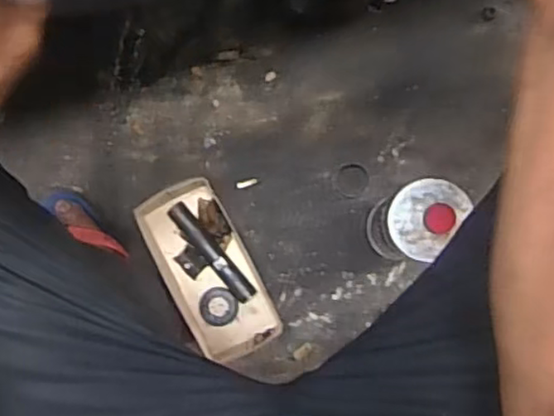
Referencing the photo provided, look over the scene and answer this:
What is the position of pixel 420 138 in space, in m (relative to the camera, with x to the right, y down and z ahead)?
(0.181, -0.086, 0.857)

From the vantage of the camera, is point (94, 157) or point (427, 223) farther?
point (94, 157)

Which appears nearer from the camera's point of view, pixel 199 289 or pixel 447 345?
pixel 447 345

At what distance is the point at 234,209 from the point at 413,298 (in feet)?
1.19

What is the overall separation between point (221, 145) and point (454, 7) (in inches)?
13.25

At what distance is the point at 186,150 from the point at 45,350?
0.46m

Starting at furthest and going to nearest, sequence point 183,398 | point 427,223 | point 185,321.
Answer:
1. point 185,321
2. point 427,223
3. point 183,398

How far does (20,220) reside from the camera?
1.509 ft

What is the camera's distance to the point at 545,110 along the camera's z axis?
14.49 inches

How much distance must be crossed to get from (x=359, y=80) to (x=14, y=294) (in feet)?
1.84

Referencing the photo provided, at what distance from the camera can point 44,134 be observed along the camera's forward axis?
849 mm

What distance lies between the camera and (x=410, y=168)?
856 mm

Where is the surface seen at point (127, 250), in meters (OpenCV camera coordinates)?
(-0.201, 0.058, 0.840)

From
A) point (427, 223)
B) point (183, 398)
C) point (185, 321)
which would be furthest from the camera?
point (185, 321)

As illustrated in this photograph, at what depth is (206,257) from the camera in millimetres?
813

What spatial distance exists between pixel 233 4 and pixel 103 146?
251mm

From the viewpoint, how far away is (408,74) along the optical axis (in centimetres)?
85.9

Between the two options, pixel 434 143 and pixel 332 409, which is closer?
pixel 332 409

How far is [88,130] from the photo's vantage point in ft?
2.80

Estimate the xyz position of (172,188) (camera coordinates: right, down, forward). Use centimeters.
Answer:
(-13.5, -2.4, 81.1)

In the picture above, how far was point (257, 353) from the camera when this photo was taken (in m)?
0.84

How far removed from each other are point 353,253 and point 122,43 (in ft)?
1.37

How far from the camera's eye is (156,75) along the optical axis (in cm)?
86.4
